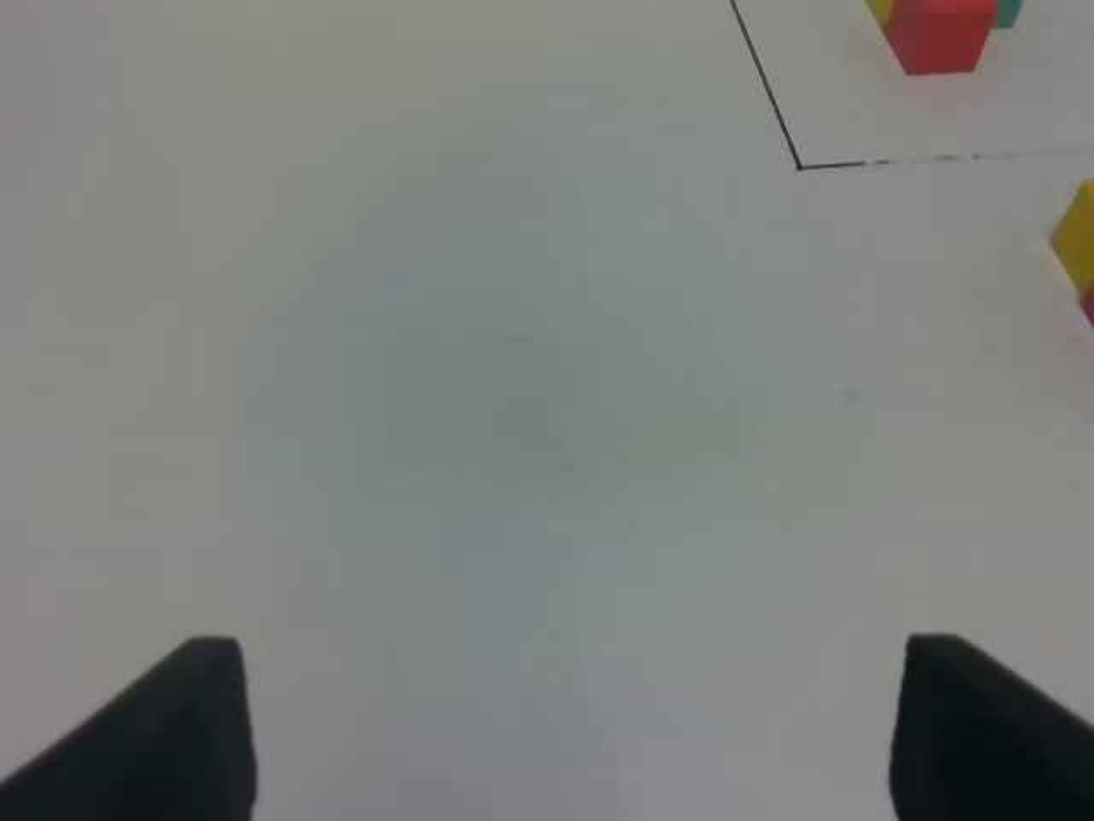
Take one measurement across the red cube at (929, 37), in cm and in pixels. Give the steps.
Real size: about 5.4 cm
Opposite edges: (889, 37), (987, 37)
Apparent size = 987 - 889 = 98 px
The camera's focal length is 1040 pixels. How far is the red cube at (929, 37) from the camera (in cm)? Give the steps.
Depth = focal length * real size / apparent size = 1040 * 5.4 / 98 = 57.3 cm
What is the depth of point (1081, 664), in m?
0.37
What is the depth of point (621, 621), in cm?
38.0
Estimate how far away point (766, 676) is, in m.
0.37
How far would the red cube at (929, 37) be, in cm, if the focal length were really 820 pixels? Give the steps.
Depth = focal length * real size / apparent size = 820 * 5.4 / 98 = 45.2 cm
